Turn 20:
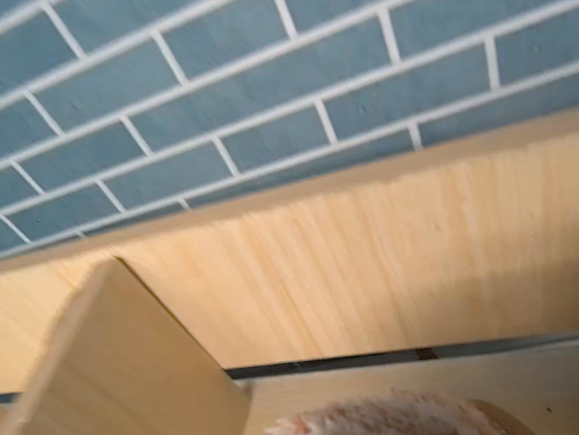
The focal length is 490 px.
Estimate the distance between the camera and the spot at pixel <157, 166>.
It's 17.5 inches away.
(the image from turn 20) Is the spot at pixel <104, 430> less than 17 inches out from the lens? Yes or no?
yes
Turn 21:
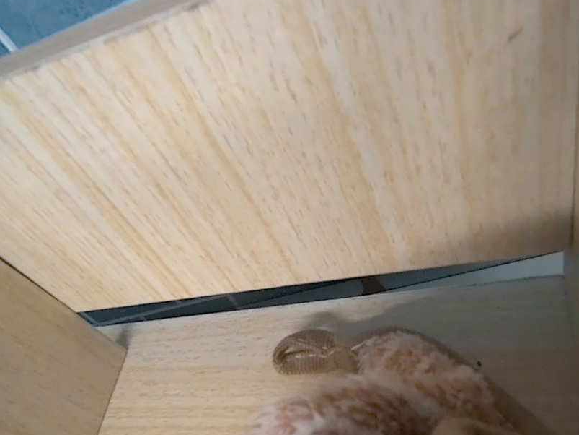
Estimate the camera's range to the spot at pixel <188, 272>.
Somewhere near 6.7 inches.
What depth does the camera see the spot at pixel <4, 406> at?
That's 6.4 inches.
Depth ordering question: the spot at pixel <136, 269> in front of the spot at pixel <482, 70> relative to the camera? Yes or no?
no
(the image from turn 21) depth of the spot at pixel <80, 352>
Somewhere near 7.6 inches.
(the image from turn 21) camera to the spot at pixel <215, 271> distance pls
It's roughly 6.6 inches from the lens.
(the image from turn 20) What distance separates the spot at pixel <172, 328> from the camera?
That's 8.8 inches.
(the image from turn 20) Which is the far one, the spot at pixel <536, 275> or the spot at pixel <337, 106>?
Looks like the spot at pixel <337, 106>.
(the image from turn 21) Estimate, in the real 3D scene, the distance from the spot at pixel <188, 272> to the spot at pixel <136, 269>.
Somewhere around 0.7 inches.
